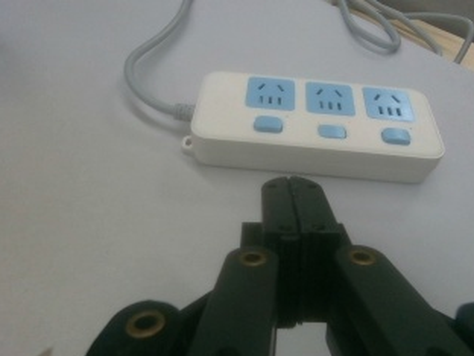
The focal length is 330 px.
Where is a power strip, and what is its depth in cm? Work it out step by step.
Pixel: (315, 125)
Opposite edges: (193, 115), (441, 138)
Apparent size = sqrt((441 - 193)**2 + (138 - 115)**2) = 249 px
True size ~ 16.5 cm
Depth = focal length * true size / apparent size = 330 * 16.5 / 249 = 21.9 cm
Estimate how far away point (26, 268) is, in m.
0.180
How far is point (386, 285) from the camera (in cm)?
6.3
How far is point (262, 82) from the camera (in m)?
0.241
